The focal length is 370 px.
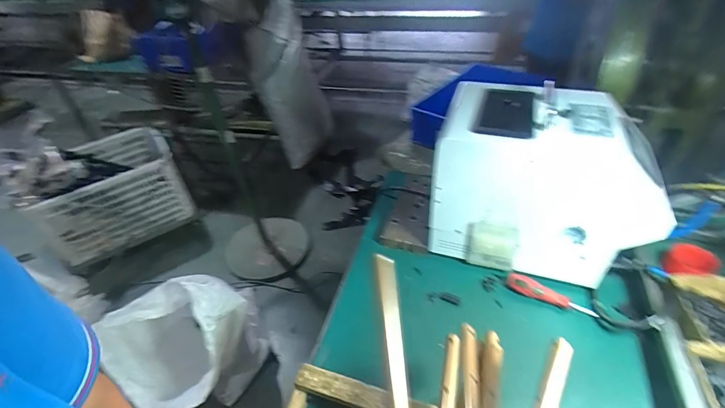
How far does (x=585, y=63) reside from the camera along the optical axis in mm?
1065

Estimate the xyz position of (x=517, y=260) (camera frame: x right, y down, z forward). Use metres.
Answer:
(0.288, 0.104, 0.682)

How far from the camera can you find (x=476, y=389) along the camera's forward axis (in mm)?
399

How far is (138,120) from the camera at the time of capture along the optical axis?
90.55 inches

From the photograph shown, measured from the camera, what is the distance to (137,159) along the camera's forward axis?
2.265 m

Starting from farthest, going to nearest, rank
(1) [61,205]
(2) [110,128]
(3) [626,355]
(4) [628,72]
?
(2) [110,128] → (1) [61,205] → (4) [628,72] → (3) [626,355]

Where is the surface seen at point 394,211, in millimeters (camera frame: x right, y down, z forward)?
(74, 18, 858)

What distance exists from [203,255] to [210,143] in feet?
3.308

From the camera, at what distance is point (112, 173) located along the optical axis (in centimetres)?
204.1

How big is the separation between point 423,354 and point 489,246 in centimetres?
22.9

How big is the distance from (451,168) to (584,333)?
1.192 feet

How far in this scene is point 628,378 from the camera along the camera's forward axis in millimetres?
559

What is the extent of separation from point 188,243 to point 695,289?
2.212 metres

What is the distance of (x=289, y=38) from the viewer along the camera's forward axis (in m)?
2.662

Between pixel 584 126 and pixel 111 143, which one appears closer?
pixel 584 126

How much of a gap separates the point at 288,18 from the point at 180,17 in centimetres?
151.2

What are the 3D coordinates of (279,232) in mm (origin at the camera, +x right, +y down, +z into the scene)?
(-455, 157, 2019)

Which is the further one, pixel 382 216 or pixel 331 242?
pixel 331 242

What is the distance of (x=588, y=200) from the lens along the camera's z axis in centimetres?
57.0

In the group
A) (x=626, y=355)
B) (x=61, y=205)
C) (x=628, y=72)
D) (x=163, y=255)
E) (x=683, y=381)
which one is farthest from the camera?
(x=163, y=255)

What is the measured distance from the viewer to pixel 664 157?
1099 mm

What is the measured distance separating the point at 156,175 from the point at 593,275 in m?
1.961

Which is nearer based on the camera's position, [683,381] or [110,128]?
[683,381]
